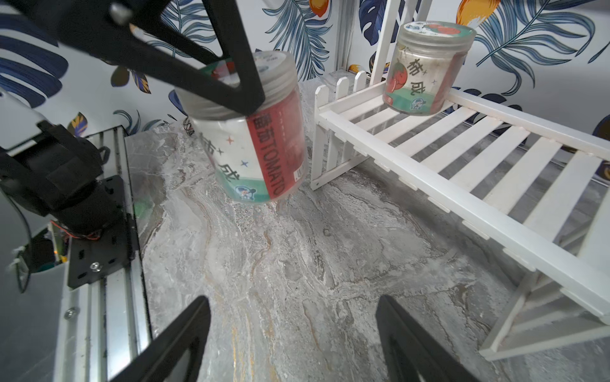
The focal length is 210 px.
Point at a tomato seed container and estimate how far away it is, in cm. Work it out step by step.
Position in the image: (433, 44)
Endpoints: (392, 58), (456, 75)
Apparent size = sqrt((456 - 392)^2 + (75 - 58)^2) = 66 px
Actual size: about 7.9 cm
Depth = focal length * actual size / apparent size = 210 * 7.9 / 66 = 25.1 cm
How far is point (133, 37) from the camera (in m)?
0.082
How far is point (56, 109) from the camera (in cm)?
45.8
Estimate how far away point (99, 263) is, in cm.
28.9
